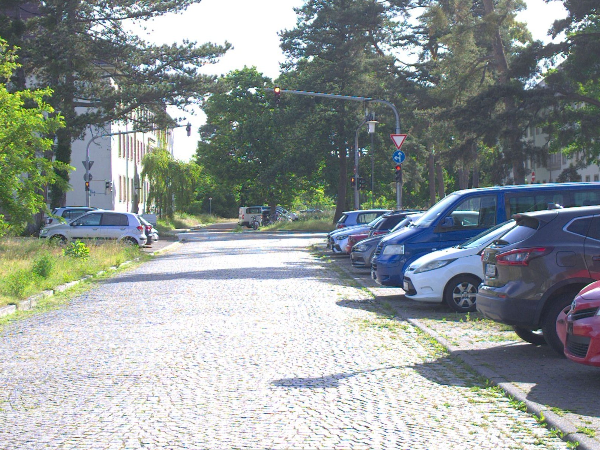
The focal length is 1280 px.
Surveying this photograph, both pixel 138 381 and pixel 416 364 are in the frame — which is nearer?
pixel 138 381

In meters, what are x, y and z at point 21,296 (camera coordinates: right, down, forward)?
(-4.66, 1.18, 21.41)

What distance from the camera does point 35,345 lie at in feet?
48.3

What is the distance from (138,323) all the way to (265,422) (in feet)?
26.8

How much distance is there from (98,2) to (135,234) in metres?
18.7

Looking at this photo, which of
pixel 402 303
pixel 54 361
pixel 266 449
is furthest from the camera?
pixel 402 303

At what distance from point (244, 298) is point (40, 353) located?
8.20 metres

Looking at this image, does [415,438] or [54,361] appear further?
[54,361]

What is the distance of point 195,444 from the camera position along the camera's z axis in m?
8.35

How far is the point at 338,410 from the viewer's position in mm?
9816

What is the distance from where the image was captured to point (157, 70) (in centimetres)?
6594

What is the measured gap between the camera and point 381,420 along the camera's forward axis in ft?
31.0

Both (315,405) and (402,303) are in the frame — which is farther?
(402,303)

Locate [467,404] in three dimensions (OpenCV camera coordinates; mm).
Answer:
(1369, 1458, 10534)

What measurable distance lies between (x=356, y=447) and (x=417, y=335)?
847cm

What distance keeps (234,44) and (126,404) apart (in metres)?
57.6

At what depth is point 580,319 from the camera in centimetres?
1160

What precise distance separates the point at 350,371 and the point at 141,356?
94.3 inches

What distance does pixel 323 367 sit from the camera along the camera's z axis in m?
12.3

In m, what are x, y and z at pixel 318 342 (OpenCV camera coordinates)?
(0.21, 1.33, 14.70)

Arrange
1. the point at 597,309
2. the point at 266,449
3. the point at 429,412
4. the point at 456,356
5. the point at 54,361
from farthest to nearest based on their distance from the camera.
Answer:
the point at 456,356, the point at 54,361, the point at 597,309, the point at 429,412, the point at 266,449

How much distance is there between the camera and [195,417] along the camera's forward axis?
31.2 feet

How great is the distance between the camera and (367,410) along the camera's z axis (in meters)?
9.90
